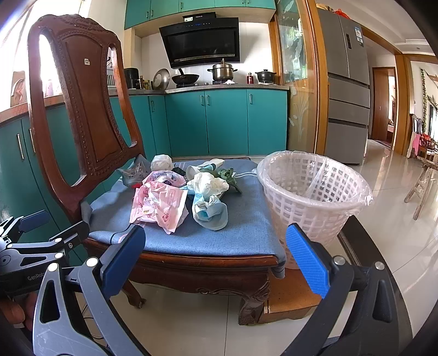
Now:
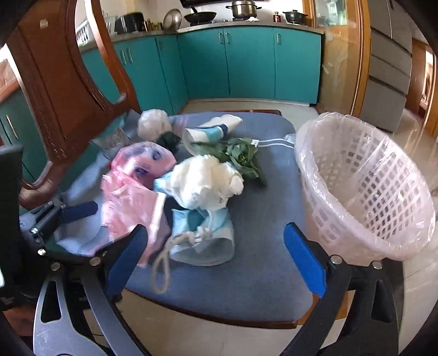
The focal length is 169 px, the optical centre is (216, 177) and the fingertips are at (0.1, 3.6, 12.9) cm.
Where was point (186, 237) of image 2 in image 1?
[203, 203]
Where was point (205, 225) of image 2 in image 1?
[212, 200]
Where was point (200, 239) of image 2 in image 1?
[210, 205]
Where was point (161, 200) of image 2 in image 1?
[185, 194]
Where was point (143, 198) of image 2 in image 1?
[175, 192]
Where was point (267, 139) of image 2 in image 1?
[240, 173]
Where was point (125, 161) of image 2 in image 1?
[155, 178]
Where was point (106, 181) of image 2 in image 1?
[144, 187]
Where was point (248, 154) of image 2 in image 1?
[230, 173]
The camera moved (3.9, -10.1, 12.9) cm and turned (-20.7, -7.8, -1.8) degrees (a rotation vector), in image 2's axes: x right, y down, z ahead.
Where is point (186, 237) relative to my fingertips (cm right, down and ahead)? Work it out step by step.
In image 1: (203, 203)
Lens distortion: small
With the camera's turn undone = (203, 203) rotated by (20.7, 7.8, 1.8) degrees = (226, 141)
Shift in y = 141 - 237 = -96 px
Pixels from centre = 141 - 177 = -36 px
Depth = (focal length · move down - pixels from centre · move ahead) / shift = (169 · (-10.1) - (-36) · 12.9) / (-96) = (-1706.9 - (-464.4)) / (-96) = -1242.5 / (-96) = 12.9 cm
Right of the camera ≈ -2.5 cm
Down from the camera ≈ 4.9 cm
Offset = (right, down, depth) - fingertips = (-2.5, 4.9, 12.9) - (0.1, 3.6, 12.9) = (-2.6, 1.3, 0.0) cm
Between the fingers? maybe
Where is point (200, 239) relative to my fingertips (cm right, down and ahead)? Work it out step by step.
In image 1: (210, 205)
Lens distortion: small
With the camera's turn undone = (210, 205) rotated by (20.7, 7.8, 1.8) degrees = (233, 143)
Shift in y = 143 - 239 = -96 px
Pixels from centre = 143 - 177 = -34 px
Depth = (focal length · move down - pixels from centre · move ahead) / shift = (169 · (-10.1) - (-34) · 12.9) / (-96) = (-1706.9 - (-438.6)) / (-96) = -1268.3 / (-96) = 13.2 cm
Right of the camera ≈ -1.4 cm
Down from the camera ≈ 5.0 cm
Offset = (right, down, depth) - fingertips = (-1.4, 5.0, 13.2) - (0.1, 3.6, 12.9) = (-1.5, 1.4, 0.3) cm
Between the fingers? maybe
